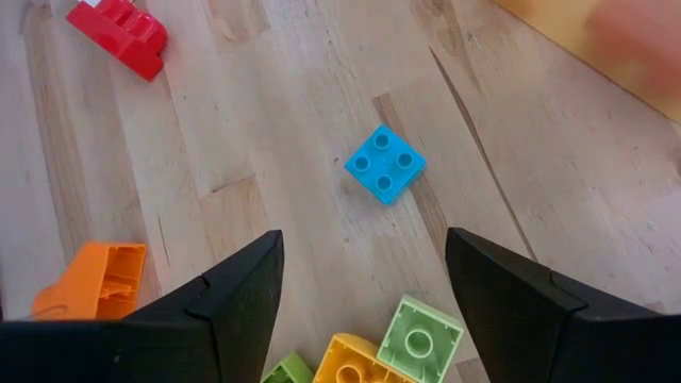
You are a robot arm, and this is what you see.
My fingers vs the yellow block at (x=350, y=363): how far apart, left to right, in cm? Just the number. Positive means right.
-0.5
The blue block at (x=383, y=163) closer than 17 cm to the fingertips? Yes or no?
yes
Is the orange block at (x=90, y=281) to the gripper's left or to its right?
left
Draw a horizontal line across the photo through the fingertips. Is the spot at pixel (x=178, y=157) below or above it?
above
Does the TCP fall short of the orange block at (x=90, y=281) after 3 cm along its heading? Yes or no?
yes
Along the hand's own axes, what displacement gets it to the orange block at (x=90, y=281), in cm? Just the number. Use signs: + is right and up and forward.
-16.2, -7.0, 8.0
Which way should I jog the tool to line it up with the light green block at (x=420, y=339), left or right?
right
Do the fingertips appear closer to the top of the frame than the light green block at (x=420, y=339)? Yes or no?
yes
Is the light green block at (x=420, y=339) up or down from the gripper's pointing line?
down
